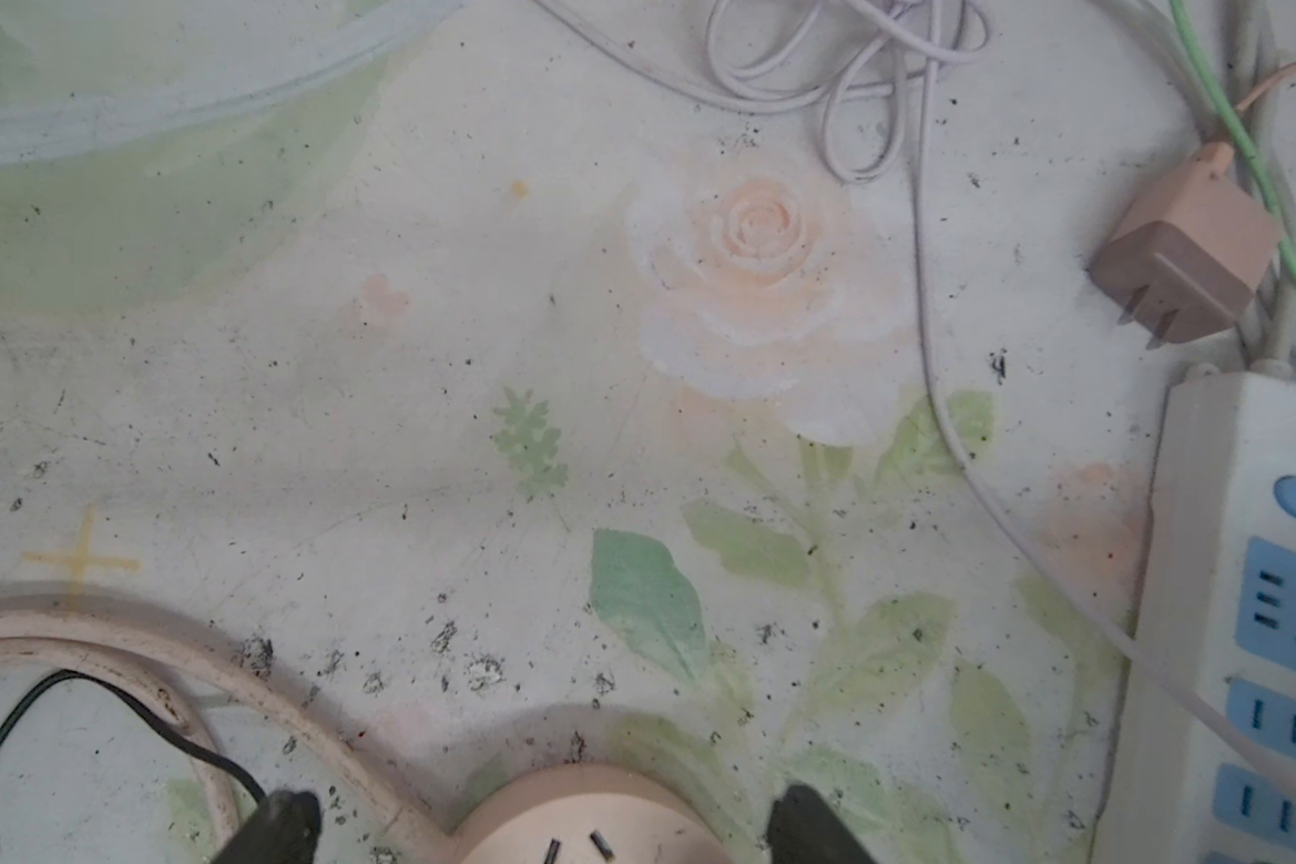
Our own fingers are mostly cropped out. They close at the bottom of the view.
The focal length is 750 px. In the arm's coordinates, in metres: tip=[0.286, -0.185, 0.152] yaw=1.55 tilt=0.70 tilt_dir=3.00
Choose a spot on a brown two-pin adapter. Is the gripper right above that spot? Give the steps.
Brown two-pin adapter: at (1187, 253)
Where the gripper would land: (491, 700)
Error right in the image ≈ 0.235 m
Error up in the image ≈ 0.134 m
Image right, in the arm's axes = (cos(yaw), sin(yaw)) = (cos(1.55), sin(1.55)) = (0.021, 1.000)
Image up, in the arm's axes = (-sin(yaw), cos(yaw)) = (-1.000, 0.021)
Move = error right × image right + error up × image up = 0.235 × (0.021, 1.000) + 0.134 × (-1.000, 0.021) = (-0.129, 0.238) m
Goal = tip + move = (0.286, -0.185) + (-0.129, 0.238) = (0.157, 0.053) m
Distance to move = √((-0.129)² + 0.238²) = 0.271 m
Lined up (within 0.02 m)? 0.271 ≥ 0.02, so no
